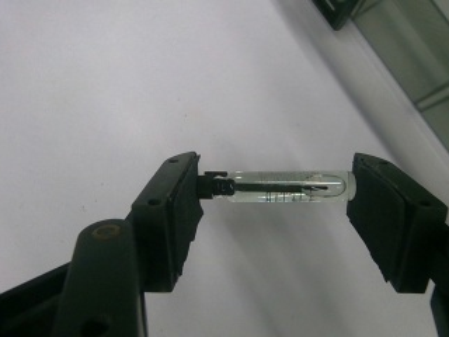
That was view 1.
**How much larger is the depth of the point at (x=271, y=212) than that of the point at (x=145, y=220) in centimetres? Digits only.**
5.7

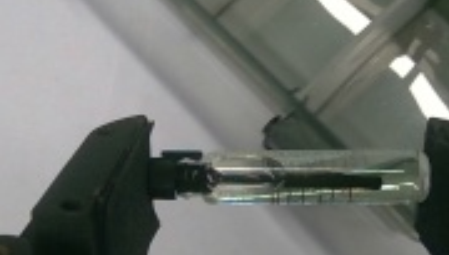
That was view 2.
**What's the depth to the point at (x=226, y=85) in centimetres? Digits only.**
18.3

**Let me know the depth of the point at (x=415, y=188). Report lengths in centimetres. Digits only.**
8.6

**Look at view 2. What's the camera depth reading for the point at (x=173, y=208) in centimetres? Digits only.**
17.7

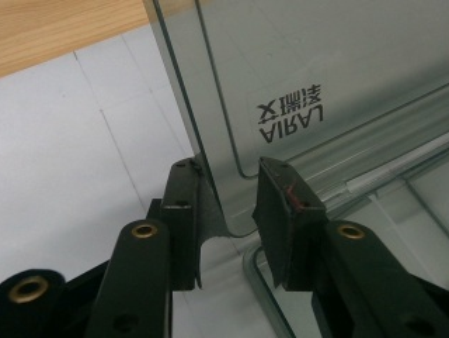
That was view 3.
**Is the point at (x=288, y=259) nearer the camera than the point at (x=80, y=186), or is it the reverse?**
point at (x=288, y=259)

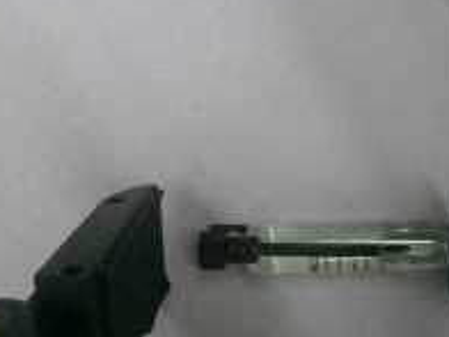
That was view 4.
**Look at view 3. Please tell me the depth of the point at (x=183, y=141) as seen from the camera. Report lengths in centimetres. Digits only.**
16.2

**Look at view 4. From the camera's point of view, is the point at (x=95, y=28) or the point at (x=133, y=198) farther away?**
point at (x=95, y=28)

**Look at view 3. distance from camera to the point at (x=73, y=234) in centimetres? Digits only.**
13.8

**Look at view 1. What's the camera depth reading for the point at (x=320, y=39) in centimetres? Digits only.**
12.9

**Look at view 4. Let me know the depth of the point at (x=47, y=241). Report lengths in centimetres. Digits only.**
11.1

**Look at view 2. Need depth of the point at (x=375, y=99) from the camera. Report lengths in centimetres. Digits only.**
17.6

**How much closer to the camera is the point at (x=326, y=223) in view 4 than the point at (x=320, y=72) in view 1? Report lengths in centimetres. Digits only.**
2.4

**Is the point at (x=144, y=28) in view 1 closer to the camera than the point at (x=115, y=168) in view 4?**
No

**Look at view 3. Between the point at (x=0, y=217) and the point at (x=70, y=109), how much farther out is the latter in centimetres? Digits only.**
2.7

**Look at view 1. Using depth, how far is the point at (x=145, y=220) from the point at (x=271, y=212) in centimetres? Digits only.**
6.8

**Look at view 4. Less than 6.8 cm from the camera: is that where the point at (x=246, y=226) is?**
No

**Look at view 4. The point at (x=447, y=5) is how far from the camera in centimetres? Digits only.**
10.4

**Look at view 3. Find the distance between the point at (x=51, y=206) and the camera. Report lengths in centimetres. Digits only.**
14.2

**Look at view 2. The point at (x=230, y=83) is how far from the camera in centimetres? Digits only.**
18.3

